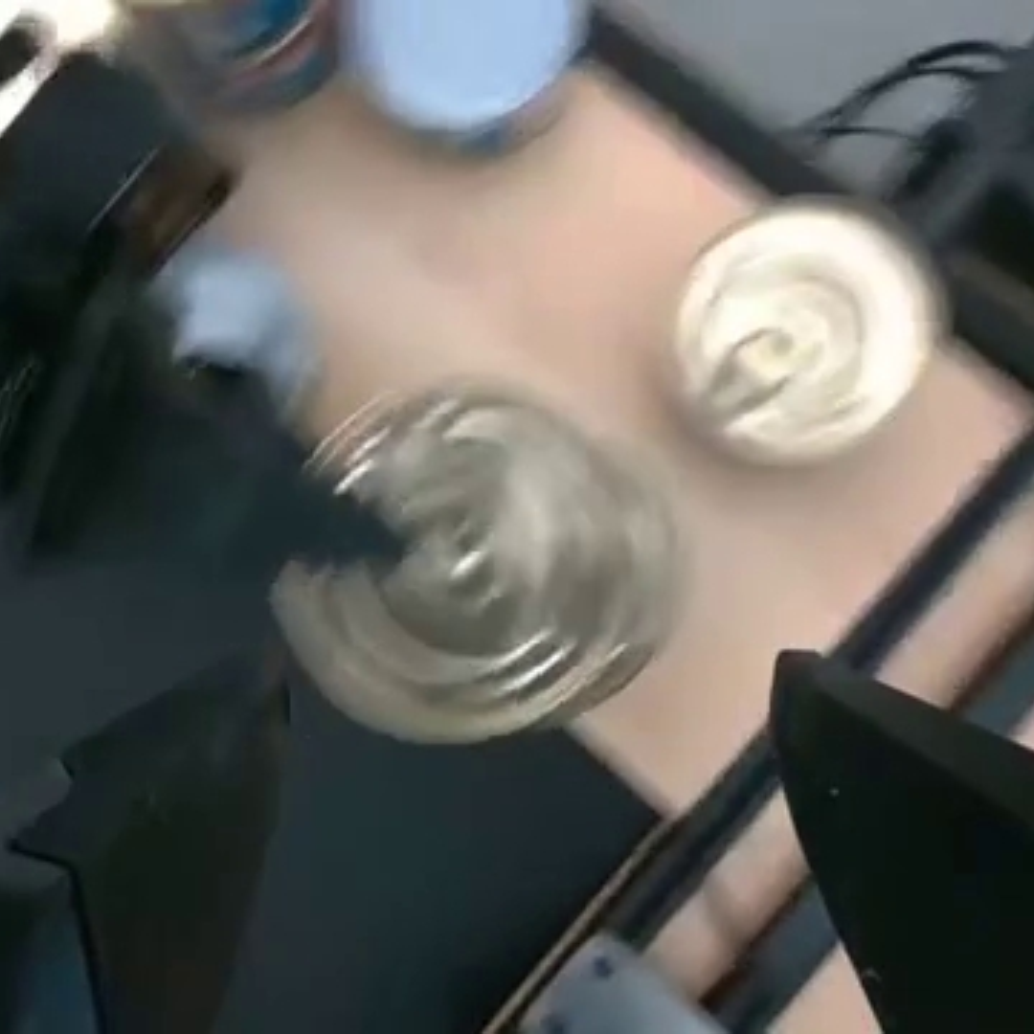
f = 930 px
A grasp on the tin seen at <808, 334> requires a jaw opening of about 7.9 cm.
In this image, the depth of the tin seen at <808, 334> is roughly 30.6 cm.
